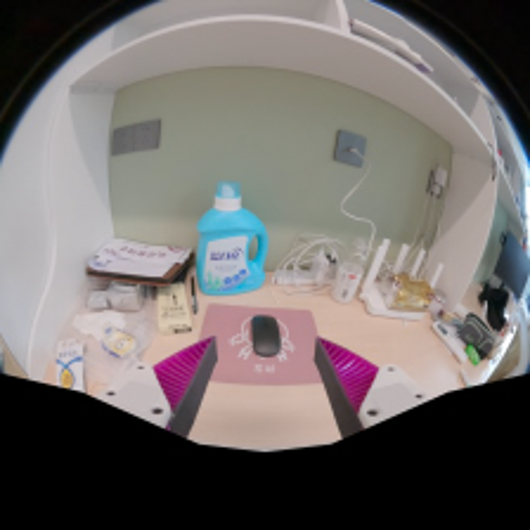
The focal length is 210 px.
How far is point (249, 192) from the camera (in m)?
0.53
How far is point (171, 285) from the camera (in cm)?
48.9
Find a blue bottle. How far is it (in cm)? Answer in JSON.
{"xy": [228, 230], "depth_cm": 44.2}
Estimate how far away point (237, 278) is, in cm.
51.2
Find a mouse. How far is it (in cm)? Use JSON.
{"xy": [266, 330], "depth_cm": 42.4}
